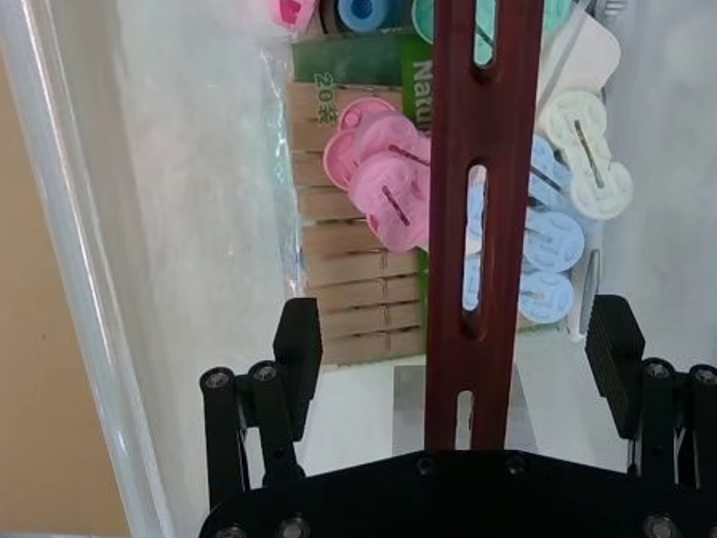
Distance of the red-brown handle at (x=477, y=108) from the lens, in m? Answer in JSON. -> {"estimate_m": 0.120}
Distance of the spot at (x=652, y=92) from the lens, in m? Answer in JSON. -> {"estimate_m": 0.265}
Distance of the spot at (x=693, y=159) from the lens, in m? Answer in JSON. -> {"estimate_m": 0.270}
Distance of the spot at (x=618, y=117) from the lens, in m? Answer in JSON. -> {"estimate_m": 0.273}
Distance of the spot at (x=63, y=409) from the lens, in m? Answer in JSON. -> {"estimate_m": 0.435}
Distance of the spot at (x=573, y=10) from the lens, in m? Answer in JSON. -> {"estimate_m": 0.241}
